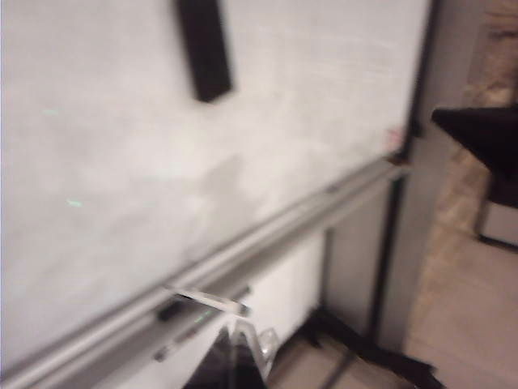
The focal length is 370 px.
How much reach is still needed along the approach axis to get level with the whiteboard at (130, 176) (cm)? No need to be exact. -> That'd be 32 cm.
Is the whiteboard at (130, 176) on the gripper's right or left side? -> That's left.
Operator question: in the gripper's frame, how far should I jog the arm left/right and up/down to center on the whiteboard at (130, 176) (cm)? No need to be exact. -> You'd move 15 cm left and 11 cm down.
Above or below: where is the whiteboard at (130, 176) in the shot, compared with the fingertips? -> In the shot, the whiteboard at (130, 176) is above the fingertips.
